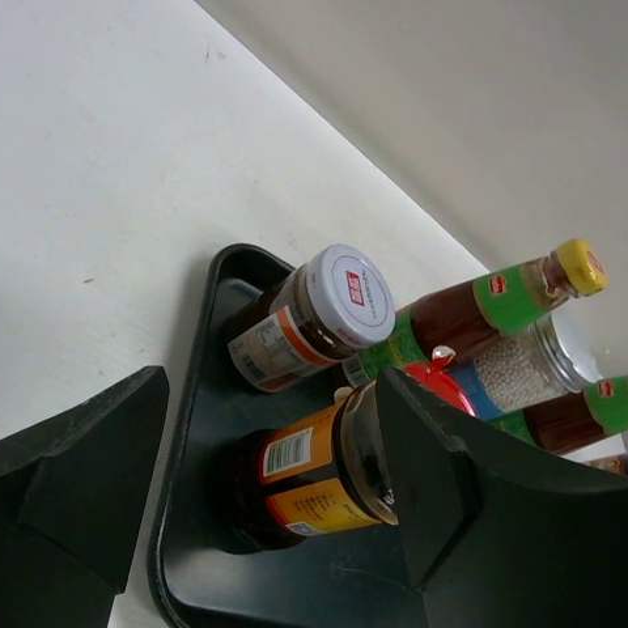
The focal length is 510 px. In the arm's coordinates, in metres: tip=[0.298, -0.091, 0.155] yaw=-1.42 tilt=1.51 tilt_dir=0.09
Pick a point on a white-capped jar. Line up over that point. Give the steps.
White-capped jar: at (331, 310)
Where the gripper would land: (74, 488)
Offset right in the image ≈ 0.078 m
Offset up in the image ≈ 0.086 m
Image right, in the arm's axes = (cos(yaw), sin(yaw)) = (cos(-1.42), sin(-1.42)) = (0.150, -0.989)
Image up, in the arm's axes = (-sin(yaw), cos(yaw)) = (0.989, 0.150)
Move = offset right × image right + offset up × image up = 0.078 × (0.150, -0.989) + 0.086 × (0.989, 0.150) = (0.097, -0.064) m
Goal = tip + move = (0.298, -0.091) + (0.097, -0.064) = (0.395, -0.155) m
Distance to move = √(0.097² + (-0.064)²) = 0.116 m
Lined up before moving (within 0.02 m)? 0.116 ≥ 0.02, so no
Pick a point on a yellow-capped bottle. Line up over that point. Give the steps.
Yellow-capped bottle: at (457, 321)
Where the gripper would land: (74, 488)
Offset right in the image ≈ 0.170 m
Offset up in the image ≈ 0.110 m
Image right, in the arm's axes = (cos(yaw), sin(yaw)) = (cos(-1.42), sin(-1.42)) = (0.150, -0.989)
Image up, in the arm's axes = (-sin(yaw), cos(yaw)) = (0.989, 0.150)
Move = offset right × image right + offset up × image up = 0.170 × (0.150, -0.989) + 0.110 × (0.989, 0.150) = (0.134, -0.152) m
Goal = tip + move = (0.298, -0.091) + (0.134, -0.152) = (0.432, -0.243) m
Distance to move = √(0.134² + (-0.152)²) = 0.203 m
Lined up before moving (within 0.02 m)? 0.203 ≥ 0.02, so no
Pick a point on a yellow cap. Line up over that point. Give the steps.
Yellow cap: at (578, 261)
Where the gripper would land: (74, 488)
Offset right in the image ≈ 0.176 m
Offset up in the image ≈ 0.113 m
Image right, in the arm's axes = (cos(yaw), sin(yaw)) = (cos(-1.42), sin(-1.42)) = (0.150, -0.989)
Image up, in the arm's axes = (-sin(yaw), cos(yaw)) = (0.989, 0.150)
Move = offset right × image right + offset up × image up = 0.176 × (0.150, -0.989) + 0.113 × (0.989, 0.150) = (0.138, -0.157) m
Goal = tip + move = (0.298, -0.091) + (0.138, -0.157) = (0.436, -0.248) m
Distance to move = √(0.138² + (-0.157)²) = 0.209 m
Lined up before moving (within 0.02 m)? 0.209 ≥ 0.02, so no
